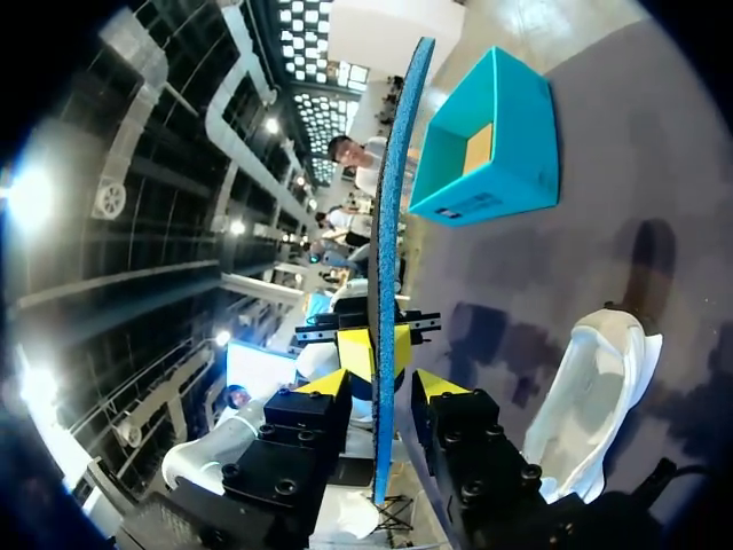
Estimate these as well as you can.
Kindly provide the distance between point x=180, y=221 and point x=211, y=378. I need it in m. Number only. 4.141
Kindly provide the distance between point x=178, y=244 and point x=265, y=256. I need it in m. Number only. 3.293
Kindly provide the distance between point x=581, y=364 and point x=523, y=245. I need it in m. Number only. 0.254
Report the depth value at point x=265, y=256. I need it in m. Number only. 6.934
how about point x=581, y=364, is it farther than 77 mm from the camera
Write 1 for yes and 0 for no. 1
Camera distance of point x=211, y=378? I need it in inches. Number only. 195.1
